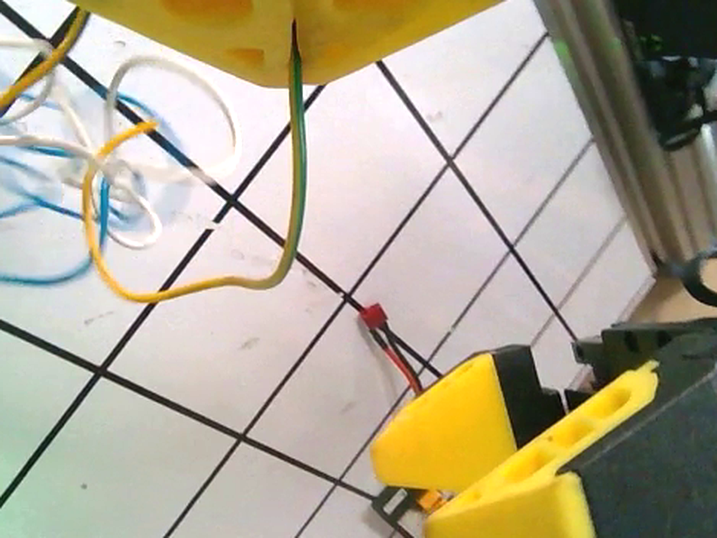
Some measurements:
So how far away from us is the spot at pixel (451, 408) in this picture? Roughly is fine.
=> 9 inches
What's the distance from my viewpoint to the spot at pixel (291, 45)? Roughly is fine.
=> 3 inches
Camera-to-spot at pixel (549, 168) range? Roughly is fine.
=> 17 inches
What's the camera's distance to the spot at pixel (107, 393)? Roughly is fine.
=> 11 inches
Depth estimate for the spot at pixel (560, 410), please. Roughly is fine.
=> 9 inches
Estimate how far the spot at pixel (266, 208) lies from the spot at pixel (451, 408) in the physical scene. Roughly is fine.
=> 5 inches
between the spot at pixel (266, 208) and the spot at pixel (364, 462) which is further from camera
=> the spot at pixel (364, 462)
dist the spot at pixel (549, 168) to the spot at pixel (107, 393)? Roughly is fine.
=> 12 inches
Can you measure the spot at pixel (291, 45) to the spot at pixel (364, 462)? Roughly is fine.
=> 15 inches
